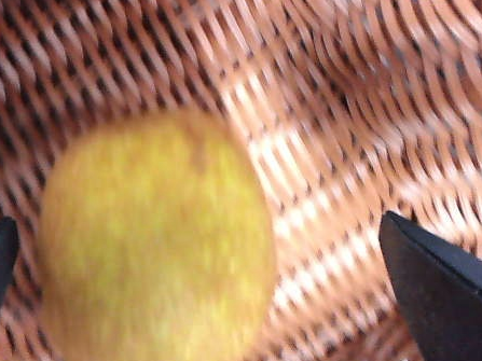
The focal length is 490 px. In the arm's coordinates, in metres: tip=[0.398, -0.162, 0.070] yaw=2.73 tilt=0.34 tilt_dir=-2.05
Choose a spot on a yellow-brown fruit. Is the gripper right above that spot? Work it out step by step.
Yellow-brown fruit: at (157, 240)
Spot straight below the gripper: (205, 228)
Error right in the picture: about -0.011 m
Error up in the picture: about 0.001 m
Picture right, in the arm's axes = (cos(yaw), sin(yaw)) = (cos(2.73), sin(2.73)) = (-0.916, 0.400)
Picture up, in the arm's axes = (-sin(yaw), cos(yaw)) = (-0.400, -0.916)
Move = error right * picture right + error up * picture up = -0.011 * (-0.916, 0.400) + 0.001 * (-0.400, -0.916) = (0.010, -0.005) m
Goal = tip + move = (0.398, -0.162) + (0.010, -0.005) = (0.408, -0.167) m
Length of the move = sqrt(0.010^2 + (-0.005)^2) = 0.011 m
Lined up (within 0.02 m)? 0.011 < 0.02, so yes
